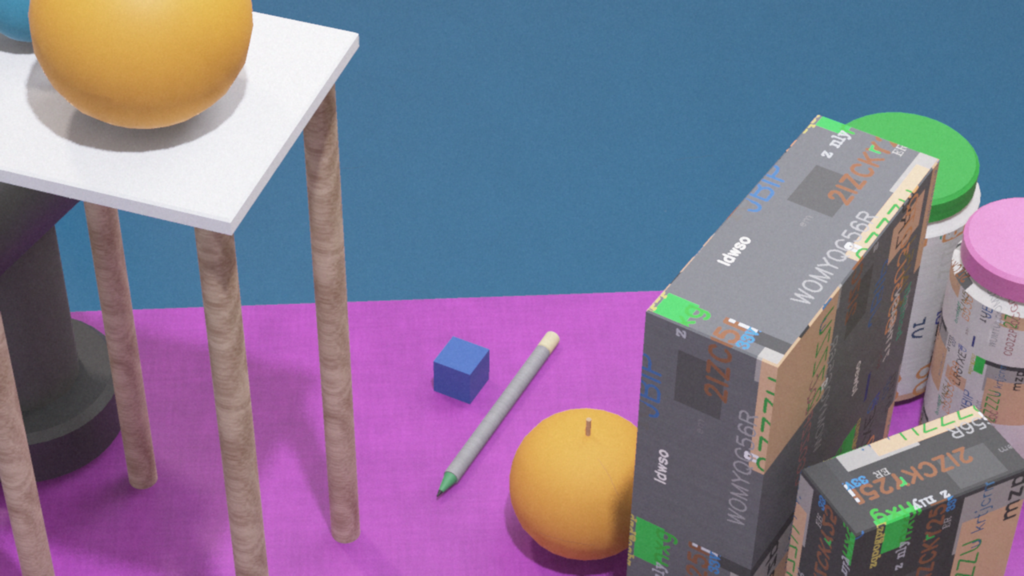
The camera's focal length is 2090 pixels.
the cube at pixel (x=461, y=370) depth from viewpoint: 109.1 cm
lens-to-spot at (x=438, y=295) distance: 213.7 cm
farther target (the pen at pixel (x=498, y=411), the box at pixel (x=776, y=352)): the pen
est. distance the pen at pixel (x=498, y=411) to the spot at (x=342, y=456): 12.4 cm
